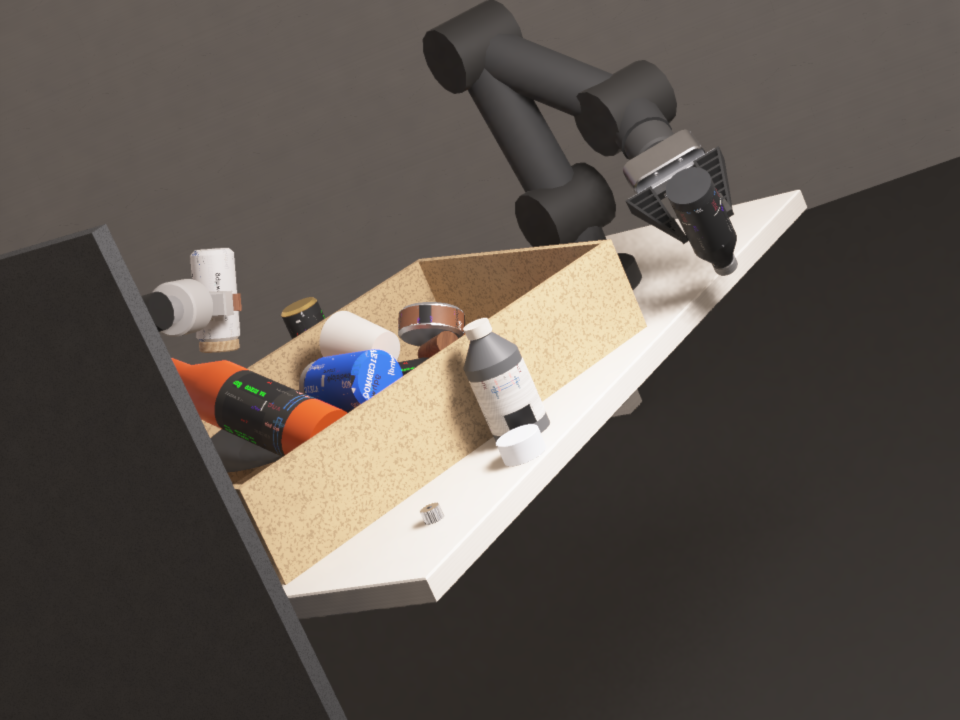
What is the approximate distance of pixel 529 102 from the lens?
284.2 cm

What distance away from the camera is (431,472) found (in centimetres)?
249.6

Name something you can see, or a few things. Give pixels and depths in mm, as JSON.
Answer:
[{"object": "gear", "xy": [432, 513], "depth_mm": 2360}]

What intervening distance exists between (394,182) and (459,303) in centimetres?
307.3

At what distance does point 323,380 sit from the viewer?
8.382 ft

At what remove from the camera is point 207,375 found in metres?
2.544

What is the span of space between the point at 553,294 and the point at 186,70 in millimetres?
3555

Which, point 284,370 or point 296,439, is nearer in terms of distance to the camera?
point 296,439

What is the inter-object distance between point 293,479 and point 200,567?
33.9 cm

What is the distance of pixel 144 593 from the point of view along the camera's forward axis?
2.114 m

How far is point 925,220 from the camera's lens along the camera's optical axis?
5.311m

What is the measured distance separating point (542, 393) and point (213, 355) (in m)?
3.775

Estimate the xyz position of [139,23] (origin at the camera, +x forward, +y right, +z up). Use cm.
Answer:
(595.4, -92.5, 91.4)

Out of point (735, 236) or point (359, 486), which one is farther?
point (735, 236)

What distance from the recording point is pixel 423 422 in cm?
249.1

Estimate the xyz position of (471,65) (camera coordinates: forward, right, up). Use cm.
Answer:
(280.8, -1.1, 37.7)

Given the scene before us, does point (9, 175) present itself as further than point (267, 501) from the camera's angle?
Yes

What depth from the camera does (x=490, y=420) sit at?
8.182ft
